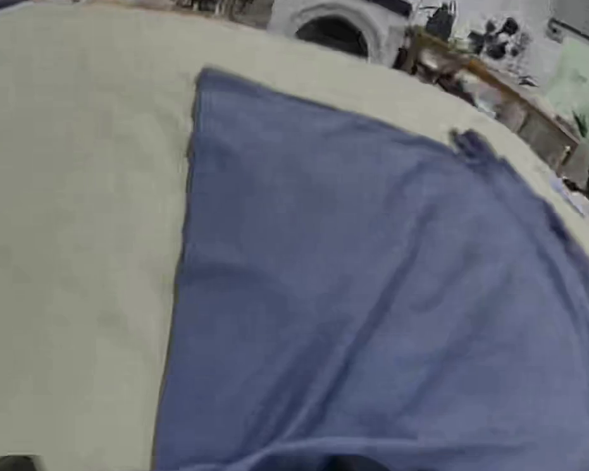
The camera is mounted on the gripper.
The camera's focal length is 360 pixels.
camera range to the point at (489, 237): 38 cm
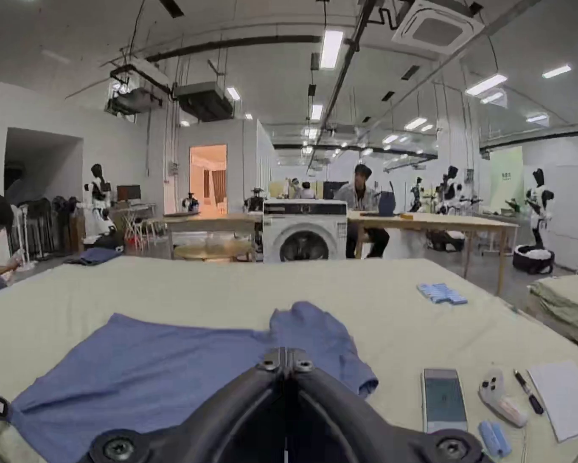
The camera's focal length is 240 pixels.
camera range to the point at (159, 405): 29 cm
